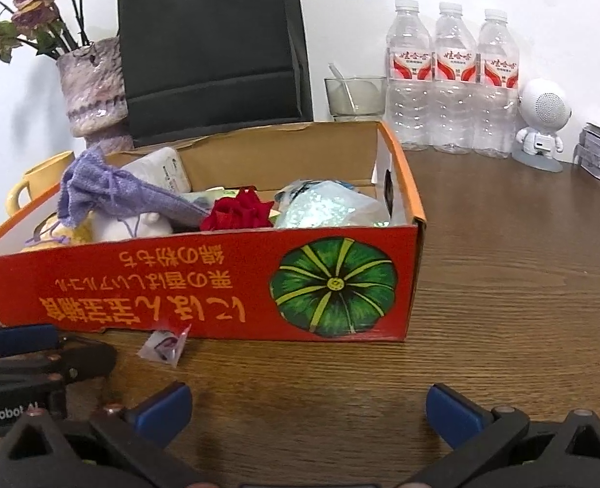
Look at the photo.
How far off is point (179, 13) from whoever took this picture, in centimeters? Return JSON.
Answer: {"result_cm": 39.6}
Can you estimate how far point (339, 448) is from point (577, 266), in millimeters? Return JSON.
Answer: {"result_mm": 236}
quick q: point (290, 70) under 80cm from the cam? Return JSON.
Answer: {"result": true}
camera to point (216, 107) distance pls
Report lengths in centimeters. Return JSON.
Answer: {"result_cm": 45.2}
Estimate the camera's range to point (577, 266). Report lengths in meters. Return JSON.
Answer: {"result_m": 0.226}
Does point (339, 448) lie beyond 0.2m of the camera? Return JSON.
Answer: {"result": false}
